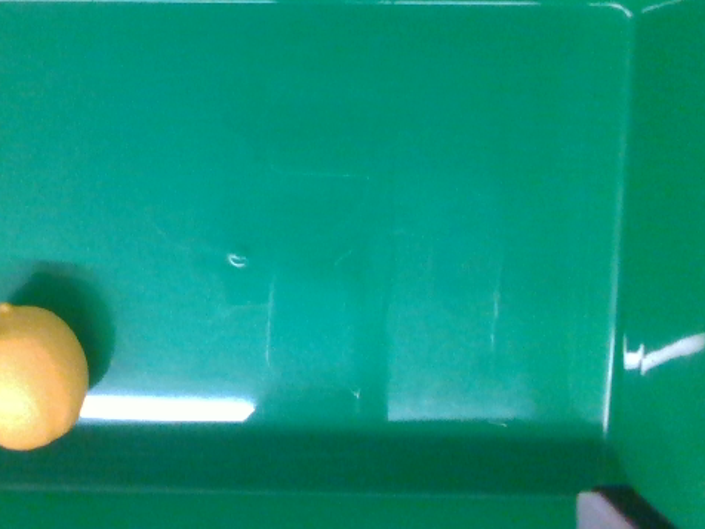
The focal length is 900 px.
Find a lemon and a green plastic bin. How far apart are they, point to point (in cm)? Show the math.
Lemon: pixel (21, 359), depth ~ 37.5 cm
Green plastic bin: pixel (369, 162), depth ~ 41.0 cm
Offset in the image plane ~ 16.8 cm
Depth offset = 41.0 - 37.5 = 3.5 cm
Straight-line distance = sqrt(offset in the image plane**2 + depth offset**2) = sqrt(16.8**2 + 3.5**2) = 17.2 cm
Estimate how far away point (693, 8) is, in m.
0.347
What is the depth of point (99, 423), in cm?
43.3
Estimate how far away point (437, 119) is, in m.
0.406
